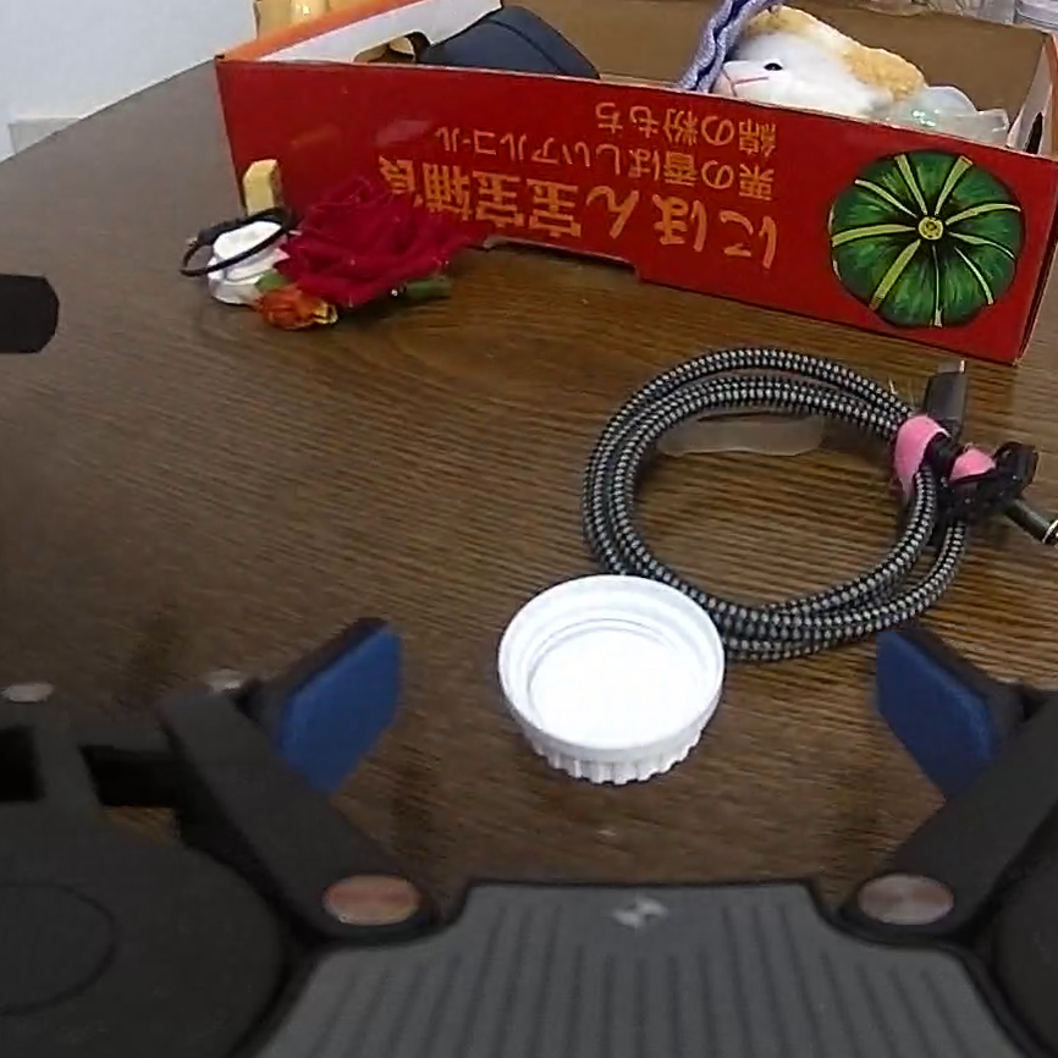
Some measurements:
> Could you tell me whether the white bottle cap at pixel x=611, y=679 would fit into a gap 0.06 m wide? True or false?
true
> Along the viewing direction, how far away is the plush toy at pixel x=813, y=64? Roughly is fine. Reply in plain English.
That's 0.32 m.
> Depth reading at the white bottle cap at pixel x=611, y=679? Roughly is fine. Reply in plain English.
Approximately 0.16 m.
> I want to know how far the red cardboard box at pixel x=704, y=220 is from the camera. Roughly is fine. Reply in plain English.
Looks like 0.29 m.
